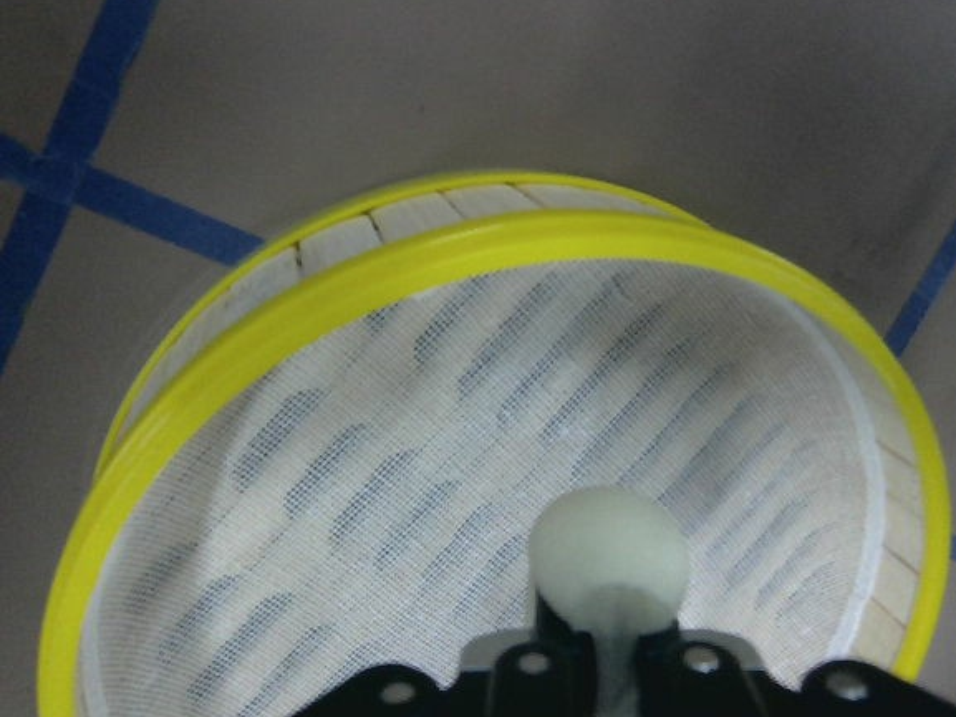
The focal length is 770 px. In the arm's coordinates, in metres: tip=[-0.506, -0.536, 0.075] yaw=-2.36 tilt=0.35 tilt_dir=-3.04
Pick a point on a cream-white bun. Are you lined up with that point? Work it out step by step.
Cream-white bun: at (610, 550)
Where the gripper would land: (526, 475)
Gap right in the picture: about -0.002 m
Gap up in the picture: about 0.023 m (measured parallel to the ground, though from here the point appears below the landing spot)
Picture right, in the arm's axes = (cos(yaw), sin(yaw)) = (cos(-2.36), sin(-2.36)) = (-0.710, -0.704)
Picture up, in the arm's axes = (-sin(yaw), cos(yaw)) = (0.704, -0.710)
Move = gap right * picture right + gap up * picture up = -0.002 * (-0.710, -0.704) + 0.023 * (0.704, -0.710) = (0.018, -0.015) m
Target = tip + move = (-0.506, -0.536) + (0.018, -0.015) = (-0.488, -0.551) m
Length of the move = sqrt(0.018^2 + (-0.015)^2) = 0.023 m
Lined up (within 0.02 m)? 0.023 >= 0.02, so no
